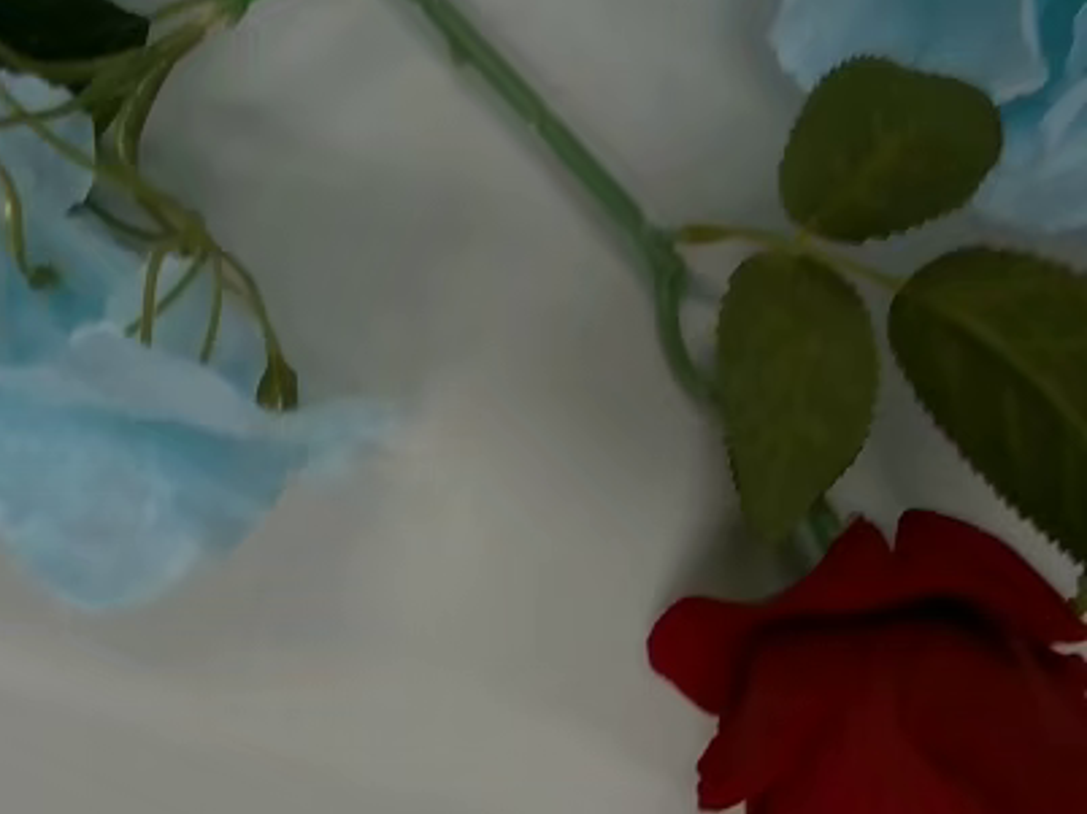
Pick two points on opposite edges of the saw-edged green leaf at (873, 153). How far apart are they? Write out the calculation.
Real size ≈ 3.6 cm
Edge pixels: (793, 132), (981, 182)
Size in the image = √((981 - 793)² + (182 - 132)²) = 195 px
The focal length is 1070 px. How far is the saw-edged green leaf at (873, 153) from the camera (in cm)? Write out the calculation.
Distance from the camera = focal length × real size / size in the image = 1070 × 3.6 / 195 = 19.8 cm
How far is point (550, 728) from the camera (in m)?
0.247
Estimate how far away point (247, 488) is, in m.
0.179
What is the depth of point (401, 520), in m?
0.241
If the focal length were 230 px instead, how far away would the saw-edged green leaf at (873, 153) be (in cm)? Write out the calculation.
Distance from the camera = focal length × real size / size in the image = 230 × 3.6 / 195 = 4.2 cm
